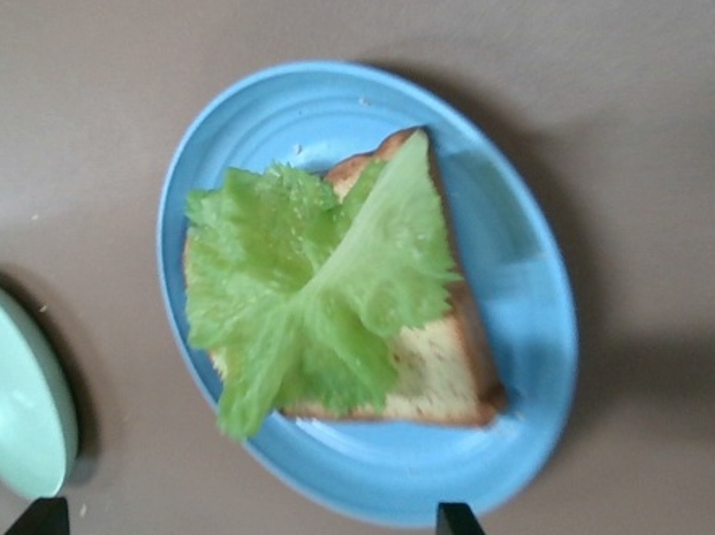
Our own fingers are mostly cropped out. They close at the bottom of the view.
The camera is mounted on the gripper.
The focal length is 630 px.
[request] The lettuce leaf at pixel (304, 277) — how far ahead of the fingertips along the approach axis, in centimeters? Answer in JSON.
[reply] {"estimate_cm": 7.4}
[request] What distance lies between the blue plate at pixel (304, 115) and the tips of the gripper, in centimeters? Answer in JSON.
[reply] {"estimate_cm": 14.8}
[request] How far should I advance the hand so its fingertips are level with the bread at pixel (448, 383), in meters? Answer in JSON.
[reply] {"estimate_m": 0.075}
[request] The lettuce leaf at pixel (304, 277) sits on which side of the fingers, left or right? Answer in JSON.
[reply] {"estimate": "right"}
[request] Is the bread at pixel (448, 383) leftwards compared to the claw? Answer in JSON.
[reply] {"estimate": false}
